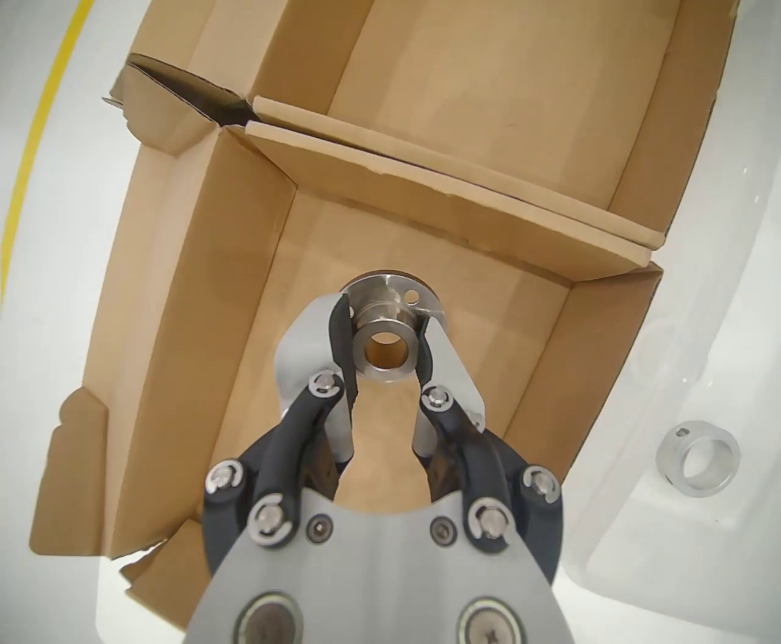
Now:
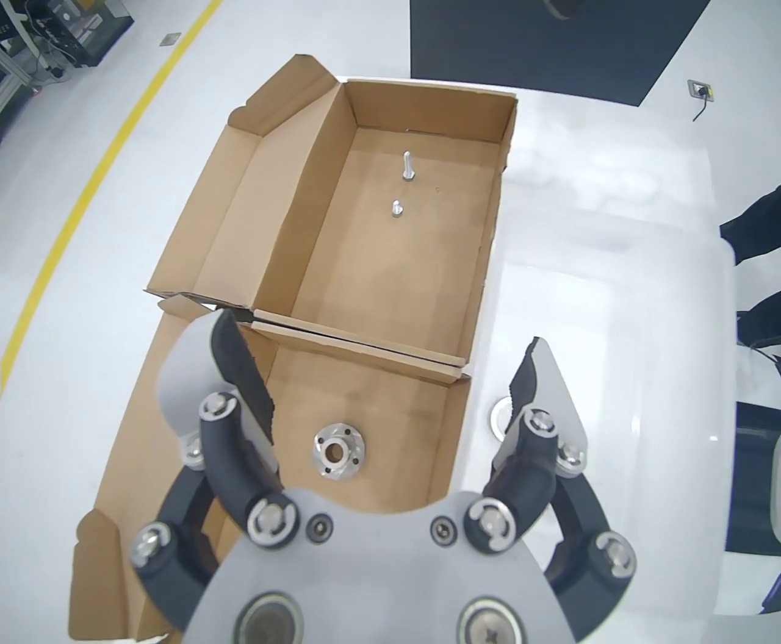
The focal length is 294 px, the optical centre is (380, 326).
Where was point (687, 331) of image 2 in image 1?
out of view
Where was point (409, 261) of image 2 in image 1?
[538, 57]
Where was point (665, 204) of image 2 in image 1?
out of view
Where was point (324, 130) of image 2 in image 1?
out of view
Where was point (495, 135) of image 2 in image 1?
out of view
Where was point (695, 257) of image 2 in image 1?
out of view
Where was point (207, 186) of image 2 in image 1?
out of view
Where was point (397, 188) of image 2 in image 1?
out of view
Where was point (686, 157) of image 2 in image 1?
out of view
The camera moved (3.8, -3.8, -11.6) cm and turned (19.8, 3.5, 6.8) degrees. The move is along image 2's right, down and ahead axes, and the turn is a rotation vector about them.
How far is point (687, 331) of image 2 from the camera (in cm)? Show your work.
Same point in image 1: out of view, so can't triangulate
Depth ≈ 29.8 cm
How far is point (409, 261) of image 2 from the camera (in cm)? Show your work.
Same point in image 1: (538, 57)
Lens distortion: too large to triangulate
Depth ≈ 35.2 cm
